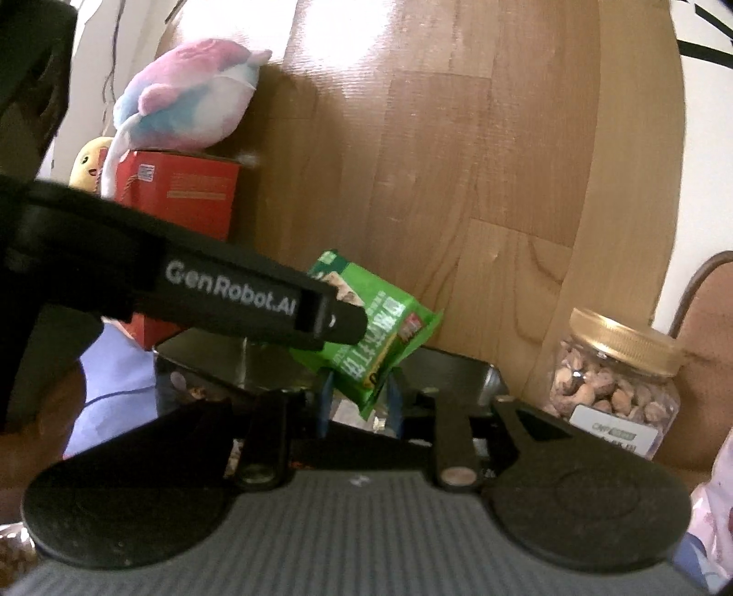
From this vantage point, how far off is the spot at pixel (96, 461)? Answer in cm. Roughly is fine. Reply in plain English.
Answer:
About 5 centimetres from the camera.
what depth is the spot at pixel (558, 57) at
Answer in cm. Roughly is fine. Reply in plain English.
Answer:
About 18 centimetres from the camera.
Camera-to-spot at pixel (272, 234) range? Answer in cm. Roughly is fine. Reply in plain English.
Answer:
It's about 35 centimetres away.
How much distance separates the camera from the spot at pixel (411, 222)? Answer in cm. Roughly is fine. Reply in plain English.
Answer:
Depth: 28 centimetres.
Give me the depth of the spot at pixel (525, 118). Answer in cm. Roughly is fine. Reply in plain English.
Answer:
I'd say 21 centimetres.
How far does the spot at pixel (647, 315) lie from the point of view of this shot? Answer in cm. Roughly is fine. Reply in plain English.
Answer:
Depth: 20 centimetres.
distance camera the spot at pixel (476, 280)
Answer in cm. Roughly is fine. Reply in plain English.
Answer:
Around 27 centimetres.
